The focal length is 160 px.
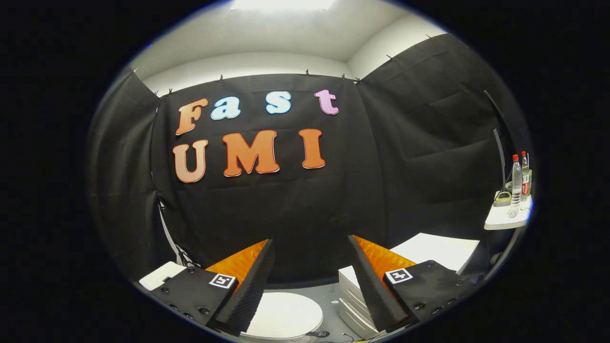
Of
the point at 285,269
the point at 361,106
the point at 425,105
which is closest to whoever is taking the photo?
the point at 425,105

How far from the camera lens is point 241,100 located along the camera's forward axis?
1.02 meters

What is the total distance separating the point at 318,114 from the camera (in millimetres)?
1157

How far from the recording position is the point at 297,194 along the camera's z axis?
1051mm

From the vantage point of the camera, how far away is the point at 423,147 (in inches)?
31.95

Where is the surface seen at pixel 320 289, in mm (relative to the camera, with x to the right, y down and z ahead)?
(89, 1096, 1005)

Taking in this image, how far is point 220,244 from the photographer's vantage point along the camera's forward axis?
94.7cm

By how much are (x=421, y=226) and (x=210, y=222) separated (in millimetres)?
1473

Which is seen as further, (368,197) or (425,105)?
(368,197)

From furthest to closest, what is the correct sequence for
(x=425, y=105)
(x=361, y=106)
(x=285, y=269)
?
1. (x=361, y=106)
2. (x=285, y=269)
3. (x=425, y=105)

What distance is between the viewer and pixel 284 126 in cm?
107.4

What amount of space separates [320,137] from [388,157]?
1.811 ft

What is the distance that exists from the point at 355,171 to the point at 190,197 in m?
1.26

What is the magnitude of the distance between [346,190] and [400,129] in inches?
26.43

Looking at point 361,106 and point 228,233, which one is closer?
point 228,233

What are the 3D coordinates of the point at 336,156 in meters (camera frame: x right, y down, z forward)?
(0.201, -0.178, 1.138)

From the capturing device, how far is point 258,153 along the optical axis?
1.00 m

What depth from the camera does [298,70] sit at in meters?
1.31

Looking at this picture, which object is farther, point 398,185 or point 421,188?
point 398,185

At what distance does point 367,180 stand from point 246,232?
99.5 centimetres

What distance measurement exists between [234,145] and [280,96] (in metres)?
0.60

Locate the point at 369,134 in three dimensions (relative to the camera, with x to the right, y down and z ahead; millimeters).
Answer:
(492, -410, 1181)

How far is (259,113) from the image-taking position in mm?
1043
